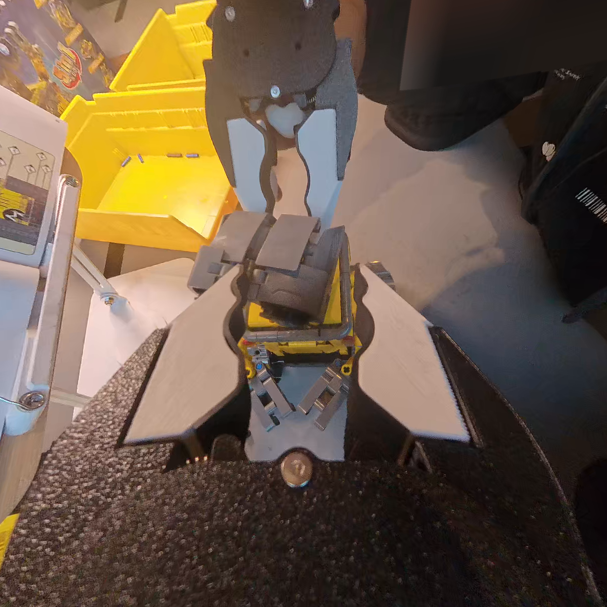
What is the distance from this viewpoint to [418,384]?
2.93 inches

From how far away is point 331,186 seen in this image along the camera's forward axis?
0.180 m

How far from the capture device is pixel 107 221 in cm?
34.5

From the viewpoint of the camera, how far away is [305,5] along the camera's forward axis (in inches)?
5.60

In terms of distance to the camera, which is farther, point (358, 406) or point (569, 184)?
point (569, 184)

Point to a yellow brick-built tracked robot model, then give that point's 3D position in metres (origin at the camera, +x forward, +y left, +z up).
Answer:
[296,324], at (0.158, 0.004, -0.011)

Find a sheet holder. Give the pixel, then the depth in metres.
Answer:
[14, 188], 0.210 metres

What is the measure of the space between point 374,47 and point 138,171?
44.7 centimetres

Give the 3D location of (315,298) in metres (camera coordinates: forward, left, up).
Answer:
(0.145, -0.006, 0.003)

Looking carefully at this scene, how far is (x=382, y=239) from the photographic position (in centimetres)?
34.6

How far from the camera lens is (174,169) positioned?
47.0 centimetres

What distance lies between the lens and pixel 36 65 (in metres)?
0.418

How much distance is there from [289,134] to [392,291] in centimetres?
15.3

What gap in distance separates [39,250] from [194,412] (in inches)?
9.29

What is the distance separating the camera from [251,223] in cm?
16.7

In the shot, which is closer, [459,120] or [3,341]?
[3,341]

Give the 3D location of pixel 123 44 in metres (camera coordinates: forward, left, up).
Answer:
(0.554, 0.373, 0.539)

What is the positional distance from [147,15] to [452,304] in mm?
854

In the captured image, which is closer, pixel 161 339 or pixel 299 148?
pixel 161 339
